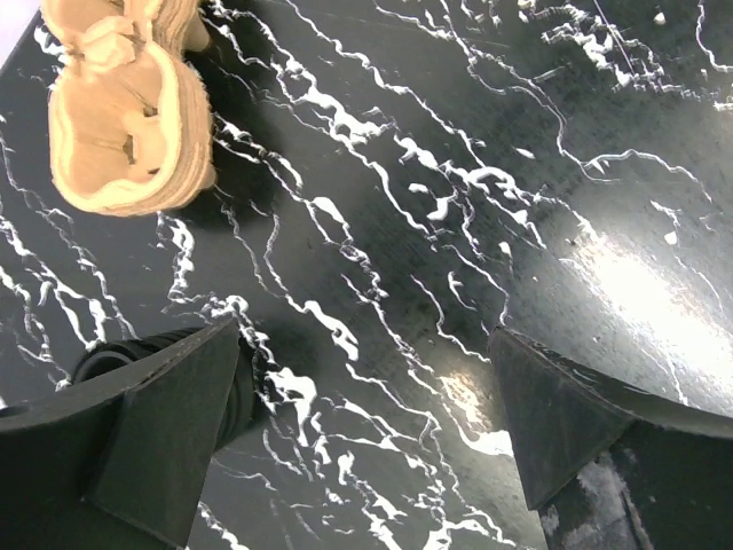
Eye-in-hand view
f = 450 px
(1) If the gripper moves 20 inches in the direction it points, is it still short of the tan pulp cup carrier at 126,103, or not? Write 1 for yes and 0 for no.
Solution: 0
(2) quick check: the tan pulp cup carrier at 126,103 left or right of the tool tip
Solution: I'm going with left.
